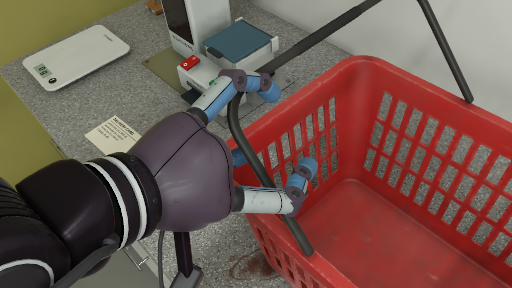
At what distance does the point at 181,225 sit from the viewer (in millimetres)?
292

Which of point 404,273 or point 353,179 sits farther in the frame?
point 353,179

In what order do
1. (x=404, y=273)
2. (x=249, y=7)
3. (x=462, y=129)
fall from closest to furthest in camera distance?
(x=462, y=129) < (x=404, y=273) < (x=249, y=7)

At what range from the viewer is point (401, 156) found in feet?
2.510

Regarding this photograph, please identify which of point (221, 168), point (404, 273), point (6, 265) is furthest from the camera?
point (404, 273)

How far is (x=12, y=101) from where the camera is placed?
149.4 centimetres

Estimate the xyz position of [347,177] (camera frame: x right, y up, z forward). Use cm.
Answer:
(15.9, -5.8, 73.1)

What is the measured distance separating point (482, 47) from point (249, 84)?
0.565 m

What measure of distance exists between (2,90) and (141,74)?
0.766 metres

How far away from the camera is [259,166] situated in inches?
14.72

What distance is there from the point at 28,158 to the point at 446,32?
1.552 meters

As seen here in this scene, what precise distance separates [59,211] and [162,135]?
0.084 m

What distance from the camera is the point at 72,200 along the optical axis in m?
0.228

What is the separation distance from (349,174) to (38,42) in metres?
1.229

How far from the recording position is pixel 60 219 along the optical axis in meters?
0.221

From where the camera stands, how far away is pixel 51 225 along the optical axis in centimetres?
22.0

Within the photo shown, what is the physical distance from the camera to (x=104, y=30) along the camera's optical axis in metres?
1.089

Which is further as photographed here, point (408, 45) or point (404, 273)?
point (408, 45)

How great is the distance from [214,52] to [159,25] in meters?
0.349

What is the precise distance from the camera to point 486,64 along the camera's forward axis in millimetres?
741

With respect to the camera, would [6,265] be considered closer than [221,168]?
Yes

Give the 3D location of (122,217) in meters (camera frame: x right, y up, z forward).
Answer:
(-0.079, -0.044, 0.250)

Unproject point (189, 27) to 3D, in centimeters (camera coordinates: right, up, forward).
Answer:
(-14.1, 24.7, 89.0)
